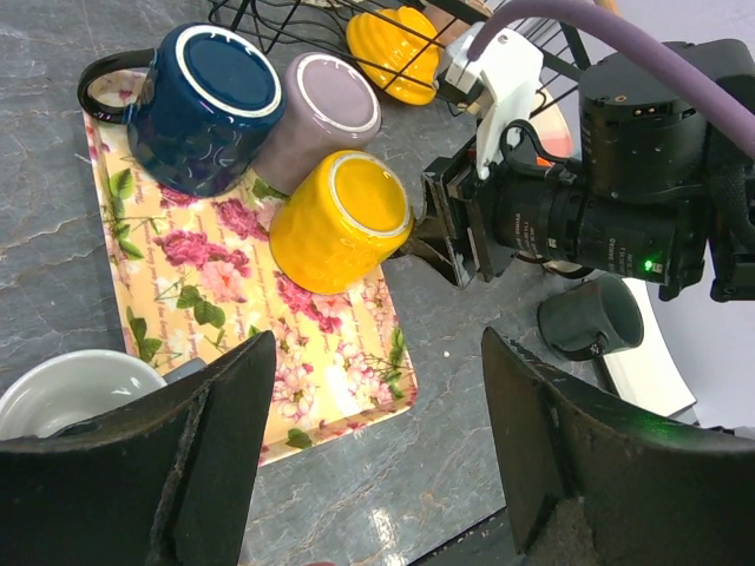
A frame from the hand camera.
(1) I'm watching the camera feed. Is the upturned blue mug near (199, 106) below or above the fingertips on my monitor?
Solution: above
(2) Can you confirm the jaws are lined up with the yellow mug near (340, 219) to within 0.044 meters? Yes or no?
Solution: no
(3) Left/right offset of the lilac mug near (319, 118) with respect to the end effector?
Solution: left 0.044 meters
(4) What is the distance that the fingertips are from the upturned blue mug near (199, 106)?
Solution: around 0.208 meters
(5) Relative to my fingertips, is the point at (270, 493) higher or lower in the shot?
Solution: lower
